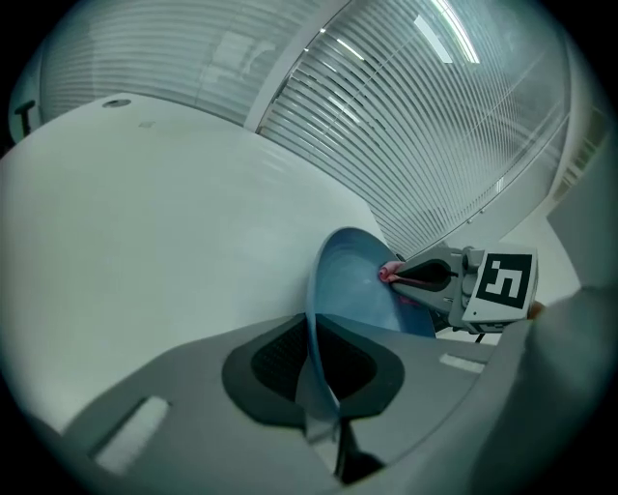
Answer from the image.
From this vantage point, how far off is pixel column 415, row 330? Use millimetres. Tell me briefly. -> Approximately 185 mm.
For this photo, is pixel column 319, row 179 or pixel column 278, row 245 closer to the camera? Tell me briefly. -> Should be pixel column 278, row 245.
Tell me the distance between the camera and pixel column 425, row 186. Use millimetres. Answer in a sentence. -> I'd say 451 mm.
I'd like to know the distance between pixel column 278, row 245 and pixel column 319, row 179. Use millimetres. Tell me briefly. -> About 230 mm.
